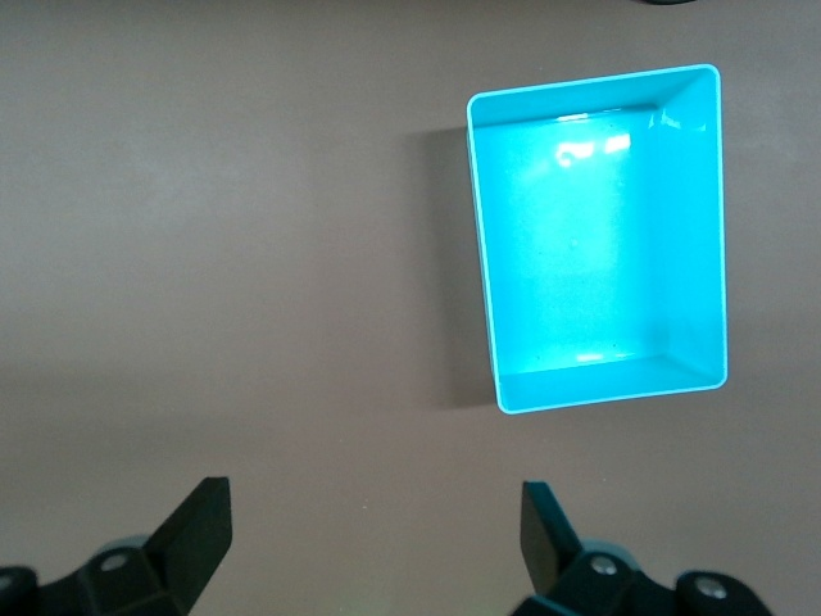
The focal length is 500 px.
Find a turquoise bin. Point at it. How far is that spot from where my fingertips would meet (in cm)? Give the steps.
Where the fingertips would meet: at (380, 490), depth ≈ 16.4 cm
Turquoise bin: at (597, 172), depth ≈ 57.6 cm
Ahead = object depth - fingertip depth = 57.6 - 16.4 = 41.2 cm
Right of the fingertips ≈ 22.4 cm
Down from the fingertips ≈ -22.0 cm
Total distance = √(ahead² + right² + down²) = √(41.2² + 22.4² + (-22.0)²) = 51.8 cm
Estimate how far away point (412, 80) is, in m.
0.56
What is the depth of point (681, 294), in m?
0.56
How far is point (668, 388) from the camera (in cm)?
52.0
